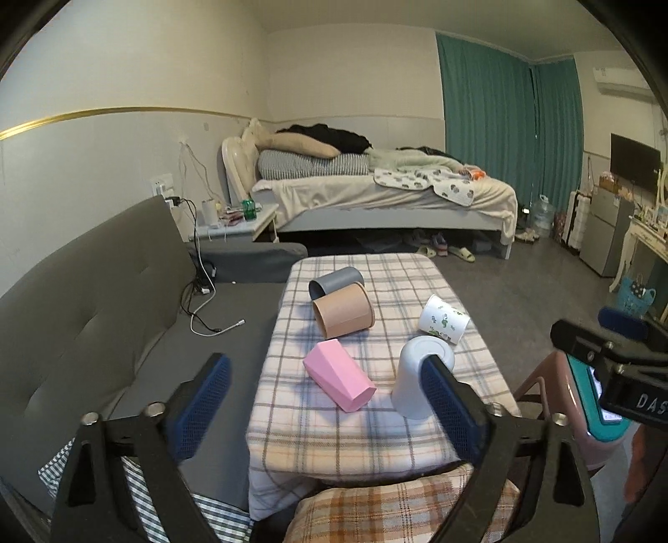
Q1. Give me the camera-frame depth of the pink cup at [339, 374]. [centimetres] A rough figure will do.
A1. The camera is 32 cm from the pink cup at [339, 374].

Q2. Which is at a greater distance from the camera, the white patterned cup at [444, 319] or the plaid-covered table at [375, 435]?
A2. The white patterned cup.

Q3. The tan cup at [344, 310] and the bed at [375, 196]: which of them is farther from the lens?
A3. It would be the bed.

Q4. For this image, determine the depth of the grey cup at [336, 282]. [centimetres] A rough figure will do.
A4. Roughly 51 cm from the viewpoint.

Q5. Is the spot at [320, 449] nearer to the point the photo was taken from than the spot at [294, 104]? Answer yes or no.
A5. yes

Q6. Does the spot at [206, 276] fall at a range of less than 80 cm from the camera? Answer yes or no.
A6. no

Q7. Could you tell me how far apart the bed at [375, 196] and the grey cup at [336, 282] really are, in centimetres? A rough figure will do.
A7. Just about 129 cm.

